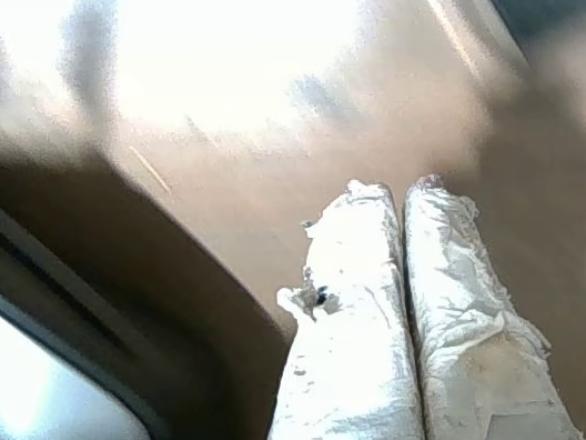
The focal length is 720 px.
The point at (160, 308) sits 61.8 centimetres from the camera.
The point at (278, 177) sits 57.9 centimetres from the camera.
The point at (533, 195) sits 55.8 centimetres from the camera.
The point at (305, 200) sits 58.4 centimetres from the camera.
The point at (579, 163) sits 54.7 centimetres from the camera.
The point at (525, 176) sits 55.5 centimetres from the camera.
